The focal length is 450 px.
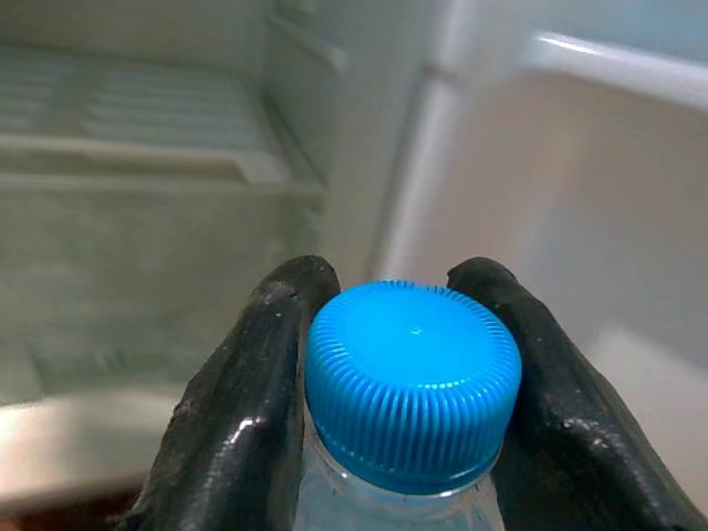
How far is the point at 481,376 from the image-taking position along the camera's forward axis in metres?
0.062

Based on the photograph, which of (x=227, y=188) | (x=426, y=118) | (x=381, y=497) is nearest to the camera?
(x=381, y=497)

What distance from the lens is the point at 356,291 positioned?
0.079 metres

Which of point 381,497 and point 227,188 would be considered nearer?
point 381,497

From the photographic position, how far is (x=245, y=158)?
1.090ft

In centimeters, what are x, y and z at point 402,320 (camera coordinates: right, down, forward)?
(0.8, 1.0, 7.2)

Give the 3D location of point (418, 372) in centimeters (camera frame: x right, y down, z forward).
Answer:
(0.9, 1.6, 6.2)

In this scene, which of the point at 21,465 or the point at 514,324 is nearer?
the point at 514,324

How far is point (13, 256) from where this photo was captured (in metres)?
0.327

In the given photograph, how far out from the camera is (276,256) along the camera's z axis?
398mm

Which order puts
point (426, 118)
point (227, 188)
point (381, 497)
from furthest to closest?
point (227, 188) > point (426, 118) > point (381, 497)

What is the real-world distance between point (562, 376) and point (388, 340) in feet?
0.082

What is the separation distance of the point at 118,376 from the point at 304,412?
42.8 cm

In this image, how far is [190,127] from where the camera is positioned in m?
0.345

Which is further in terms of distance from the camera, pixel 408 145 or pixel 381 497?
pixel 408 145

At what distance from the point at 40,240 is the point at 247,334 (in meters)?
0.335

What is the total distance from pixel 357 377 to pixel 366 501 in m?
0.020

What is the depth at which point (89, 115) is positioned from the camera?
0.327 meters

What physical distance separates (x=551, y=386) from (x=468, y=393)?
0.012 m

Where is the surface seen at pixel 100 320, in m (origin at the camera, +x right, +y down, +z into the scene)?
(-0.219, 0.052, 0.385)

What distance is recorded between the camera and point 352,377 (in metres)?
0.062

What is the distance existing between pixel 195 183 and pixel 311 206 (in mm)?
94

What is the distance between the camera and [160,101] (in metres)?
0.376
